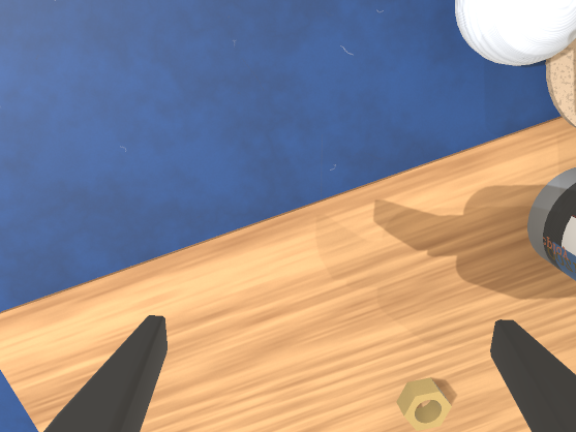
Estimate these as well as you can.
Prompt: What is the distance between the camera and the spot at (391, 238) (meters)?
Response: approx. 0.305m

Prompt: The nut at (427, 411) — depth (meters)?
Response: approx. 0.343m

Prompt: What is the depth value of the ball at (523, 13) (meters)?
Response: approx. 0.224m

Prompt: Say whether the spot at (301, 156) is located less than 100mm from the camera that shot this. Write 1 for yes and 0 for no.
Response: 0

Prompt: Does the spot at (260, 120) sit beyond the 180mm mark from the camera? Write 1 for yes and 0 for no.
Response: 1

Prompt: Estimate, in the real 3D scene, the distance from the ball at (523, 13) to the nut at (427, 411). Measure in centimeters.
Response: approx. 23.2cm

